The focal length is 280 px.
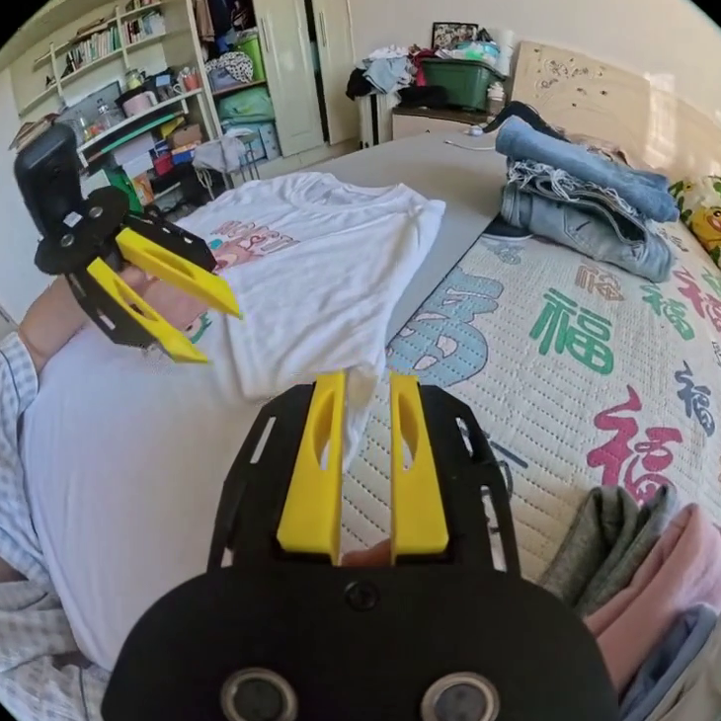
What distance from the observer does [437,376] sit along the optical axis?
0.243m

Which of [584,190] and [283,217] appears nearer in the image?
[584,190]

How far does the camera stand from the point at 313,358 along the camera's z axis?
0.850 feet

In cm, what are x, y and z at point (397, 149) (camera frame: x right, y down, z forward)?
(11.2, -67.4, 74.4)

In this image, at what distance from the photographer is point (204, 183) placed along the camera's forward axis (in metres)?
1.533

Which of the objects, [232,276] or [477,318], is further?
[232,276]

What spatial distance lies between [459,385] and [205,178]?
209.7cm

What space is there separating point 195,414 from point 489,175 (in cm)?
77.4

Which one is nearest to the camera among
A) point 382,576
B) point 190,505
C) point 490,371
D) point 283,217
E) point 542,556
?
point 382,576

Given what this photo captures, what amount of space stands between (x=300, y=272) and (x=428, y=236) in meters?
0.179

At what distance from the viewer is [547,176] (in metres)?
0.288

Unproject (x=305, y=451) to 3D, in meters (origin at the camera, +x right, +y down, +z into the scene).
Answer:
(-0.017, 0.027, 0.079)

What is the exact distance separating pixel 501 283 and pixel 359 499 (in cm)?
29.2

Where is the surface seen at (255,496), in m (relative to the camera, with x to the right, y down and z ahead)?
(-0.029, 0.036, 0.066)

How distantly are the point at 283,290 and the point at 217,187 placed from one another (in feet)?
7.100

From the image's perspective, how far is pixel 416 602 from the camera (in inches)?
1.55

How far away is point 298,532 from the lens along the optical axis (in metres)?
0.058

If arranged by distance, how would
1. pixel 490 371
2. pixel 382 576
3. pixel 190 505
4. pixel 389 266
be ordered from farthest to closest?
pixel 389 266 → pixel 490 371 → pixel 190 505 → pixel 382 576

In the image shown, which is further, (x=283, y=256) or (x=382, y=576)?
(x=283, y=256)

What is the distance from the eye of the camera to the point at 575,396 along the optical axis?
21.5cm

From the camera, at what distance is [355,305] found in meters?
0.293

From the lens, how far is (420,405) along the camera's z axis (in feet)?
0.317

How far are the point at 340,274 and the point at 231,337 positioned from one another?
0.146 metres
